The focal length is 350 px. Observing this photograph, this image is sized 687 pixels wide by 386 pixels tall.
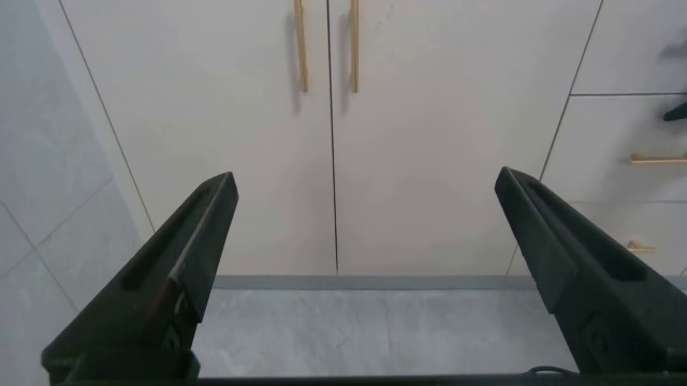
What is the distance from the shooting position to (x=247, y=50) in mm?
515

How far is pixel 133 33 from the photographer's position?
0.498m

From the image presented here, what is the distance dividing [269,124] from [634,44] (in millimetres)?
573

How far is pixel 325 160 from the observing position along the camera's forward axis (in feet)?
2.052

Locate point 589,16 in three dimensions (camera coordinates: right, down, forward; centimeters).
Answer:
(35.4, -25.6, 49.1)

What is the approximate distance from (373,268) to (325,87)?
1.392ft

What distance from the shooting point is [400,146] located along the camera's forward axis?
61.0cm

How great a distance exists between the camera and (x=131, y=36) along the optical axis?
0.500m

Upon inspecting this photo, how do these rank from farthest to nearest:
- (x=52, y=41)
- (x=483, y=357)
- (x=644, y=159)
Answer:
(x=483, y=357) → (x=644, y=159) → (x=52, y=41)

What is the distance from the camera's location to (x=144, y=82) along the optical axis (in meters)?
0.538

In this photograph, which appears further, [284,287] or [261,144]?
[284,287]

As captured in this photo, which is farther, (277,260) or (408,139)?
(277,260)

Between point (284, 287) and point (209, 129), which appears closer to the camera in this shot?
point (209, 129)

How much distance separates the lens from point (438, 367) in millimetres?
753

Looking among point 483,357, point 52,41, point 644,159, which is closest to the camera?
point 52,41

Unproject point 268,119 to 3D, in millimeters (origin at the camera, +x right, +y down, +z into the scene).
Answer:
(-119, -127, 578)

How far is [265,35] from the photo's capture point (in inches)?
19.81

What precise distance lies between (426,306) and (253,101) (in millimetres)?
623

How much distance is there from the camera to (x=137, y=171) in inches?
24.79

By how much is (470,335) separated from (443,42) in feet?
2.093

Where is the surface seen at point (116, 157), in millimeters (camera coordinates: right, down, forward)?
(-393, -69, 610)

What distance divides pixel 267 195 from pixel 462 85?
1.284ft

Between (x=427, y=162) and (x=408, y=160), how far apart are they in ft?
0.117
